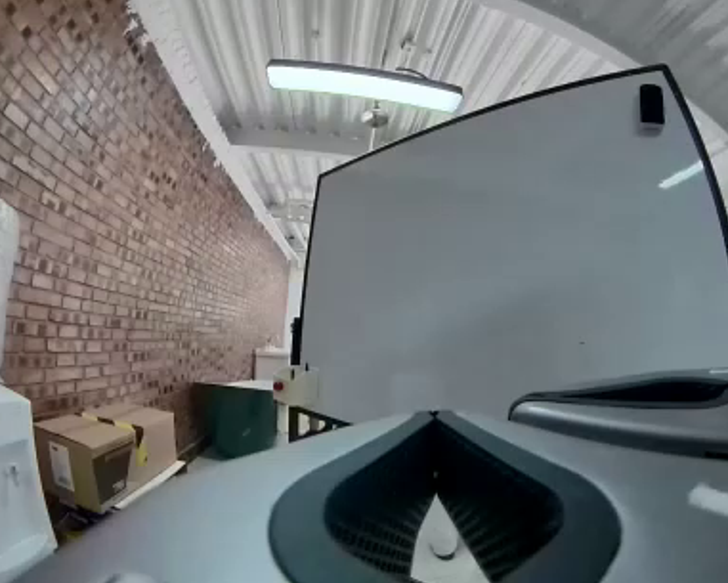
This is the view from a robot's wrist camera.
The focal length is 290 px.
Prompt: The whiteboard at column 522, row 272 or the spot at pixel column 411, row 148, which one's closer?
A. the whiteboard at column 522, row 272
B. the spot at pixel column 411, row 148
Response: A. the whiteboard at column 522, row 272

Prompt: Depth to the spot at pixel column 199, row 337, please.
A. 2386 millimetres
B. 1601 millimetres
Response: A. 2386 millimetres

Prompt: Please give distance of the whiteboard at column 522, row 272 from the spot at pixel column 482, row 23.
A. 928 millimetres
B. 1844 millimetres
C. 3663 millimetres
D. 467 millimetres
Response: B. 1844 millimetres

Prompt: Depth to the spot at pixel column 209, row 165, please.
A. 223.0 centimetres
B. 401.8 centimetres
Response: A. 223.0 centimetres

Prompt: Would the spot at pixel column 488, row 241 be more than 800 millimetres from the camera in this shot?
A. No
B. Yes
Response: A. No

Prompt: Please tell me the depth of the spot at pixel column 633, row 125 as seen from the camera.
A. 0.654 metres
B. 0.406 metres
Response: B. 0.406 metres

